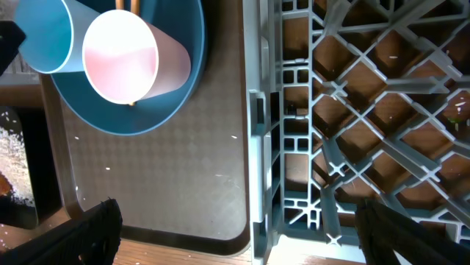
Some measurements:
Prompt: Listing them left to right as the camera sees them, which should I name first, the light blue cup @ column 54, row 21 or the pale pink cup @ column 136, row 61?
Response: The light blue cup.

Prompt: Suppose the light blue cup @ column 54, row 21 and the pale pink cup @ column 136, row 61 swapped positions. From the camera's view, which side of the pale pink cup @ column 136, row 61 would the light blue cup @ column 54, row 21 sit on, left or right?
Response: Right.

